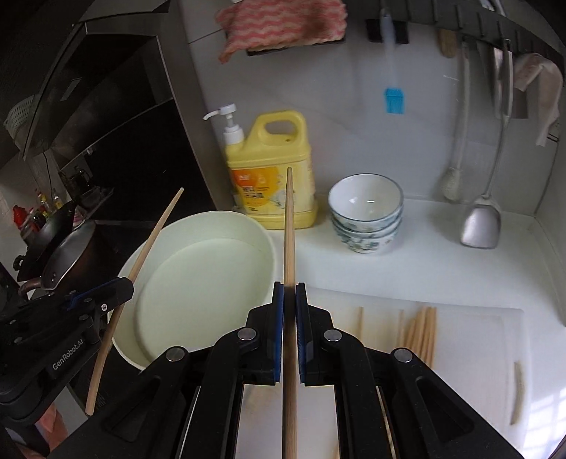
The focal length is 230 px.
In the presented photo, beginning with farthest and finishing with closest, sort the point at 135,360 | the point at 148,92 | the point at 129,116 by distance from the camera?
the point at 129,116
the point at 148,92
the point at 135,360

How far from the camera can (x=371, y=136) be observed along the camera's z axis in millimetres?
349

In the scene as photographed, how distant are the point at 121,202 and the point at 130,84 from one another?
1.289 ft

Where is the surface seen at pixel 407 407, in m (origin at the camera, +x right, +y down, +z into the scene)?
(0.033, 0.047, 0.039)

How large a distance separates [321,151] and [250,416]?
1.409 ft

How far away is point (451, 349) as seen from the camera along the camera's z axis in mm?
195

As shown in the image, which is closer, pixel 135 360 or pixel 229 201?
pixel 135 360

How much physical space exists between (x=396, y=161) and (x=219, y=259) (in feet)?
1.187

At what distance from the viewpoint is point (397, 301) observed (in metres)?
0.270

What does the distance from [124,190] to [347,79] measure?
61.2cm

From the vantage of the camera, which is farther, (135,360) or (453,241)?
(453,241)

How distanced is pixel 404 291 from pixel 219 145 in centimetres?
44.5

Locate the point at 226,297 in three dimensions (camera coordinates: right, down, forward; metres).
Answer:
(-0.084, 0.100, 0.319)

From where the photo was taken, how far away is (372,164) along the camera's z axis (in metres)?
0.383

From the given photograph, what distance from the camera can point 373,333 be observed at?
24.5 centimetres

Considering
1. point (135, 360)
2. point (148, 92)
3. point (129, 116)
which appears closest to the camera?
point (135, 360)

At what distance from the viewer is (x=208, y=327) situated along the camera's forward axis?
11.20 inches

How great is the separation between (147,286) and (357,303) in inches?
14.34

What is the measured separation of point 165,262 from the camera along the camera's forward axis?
40.3 centimetres

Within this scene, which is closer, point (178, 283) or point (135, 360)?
point (135, 360)

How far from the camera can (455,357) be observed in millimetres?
185

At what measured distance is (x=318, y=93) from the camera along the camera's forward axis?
12.85 inches

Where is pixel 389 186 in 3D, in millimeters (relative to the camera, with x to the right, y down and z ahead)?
(169, -69, 329)
